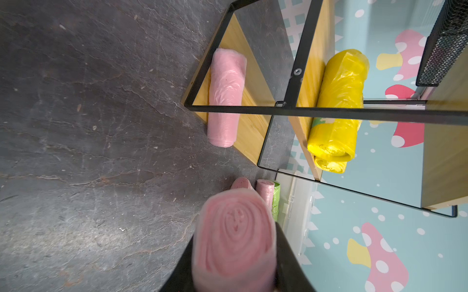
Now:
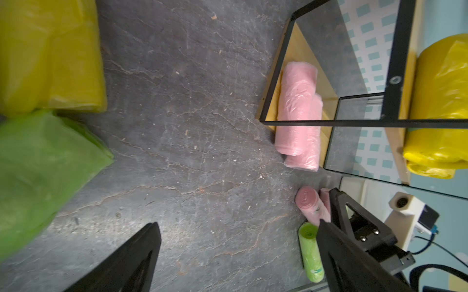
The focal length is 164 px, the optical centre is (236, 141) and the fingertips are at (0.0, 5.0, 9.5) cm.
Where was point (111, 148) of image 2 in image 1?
out of view
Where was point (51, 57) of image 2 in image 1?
out of view
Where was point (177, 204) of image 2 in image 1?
[62, 199]
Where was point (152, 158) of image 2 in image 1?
[12, 136]
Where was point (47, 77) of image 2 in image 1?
out of view
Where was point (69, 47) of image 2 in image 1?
out of view
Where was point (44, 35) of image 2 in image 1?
out of view
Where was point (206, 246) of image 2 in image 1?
[112, 246]
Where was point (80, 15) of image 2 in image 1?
out of view
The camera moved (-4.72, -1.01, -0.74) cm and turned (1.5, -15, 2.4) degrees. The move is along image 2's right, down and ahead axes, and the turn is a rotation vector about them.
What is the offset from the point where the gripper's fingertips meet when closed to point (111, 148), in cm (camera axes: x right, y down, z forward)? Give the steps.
In image 1: out of view, so can't triangulate
Depth ≈ 15.8 cm
Right of the camera = (x - centre x) · depth / focal length = (111 - 236) · 15.8 / 164 = -12.0 cm
Down from the camera = (y - centre y) · depth / focal length = (148 - 141) · 15.8 / 164 = 0.7 cm
From the fingertips = (right, down, depth) - fingertips = (-12.0, 0.7, 15.8) - (0.0, 5.0, 9.5) = (-12.0, -4.3, 6.3) cm
Between the fingers? no
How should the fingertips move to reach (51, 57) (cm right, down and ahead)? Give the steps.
In image 1: out of view, so can't triangulate
Depth ≈ 9.8 cm
Right of the camera ≈ -11.2 cm
Down from the camera ≈ -4.7 cm
From the fingertips = (right, down, depth) - fingertips = (-11.2, -4.7, 9.8) - (0.0, 5.0, 9.5) = (-11.2, -9.7, 0.3) cm
Between the fingers? no
